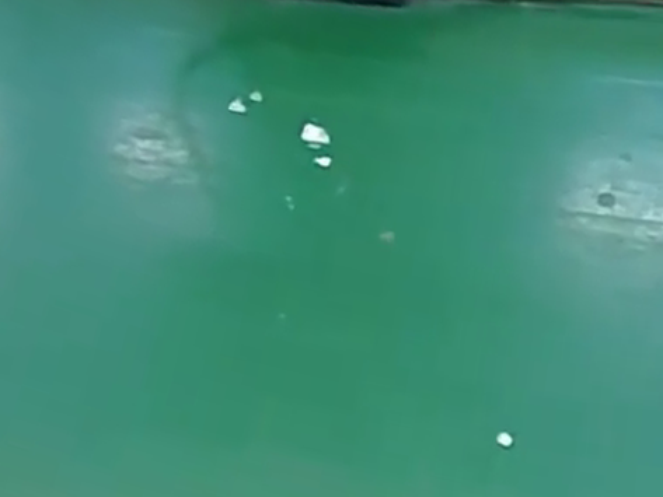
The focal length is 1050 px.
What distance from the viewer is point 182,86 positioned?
0.616 m

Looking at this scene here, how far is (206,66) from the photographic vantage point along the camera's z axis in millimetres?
620

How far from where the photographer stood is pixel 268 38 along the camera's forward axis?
62.8cm

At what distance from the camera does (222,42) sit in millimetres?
622

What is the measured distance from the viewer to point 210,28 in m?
0.621

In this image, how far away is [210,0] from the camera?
0.626m

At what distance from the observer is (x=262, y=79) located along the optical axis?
0.627 m

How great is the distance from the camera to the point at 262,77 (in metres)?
0.627
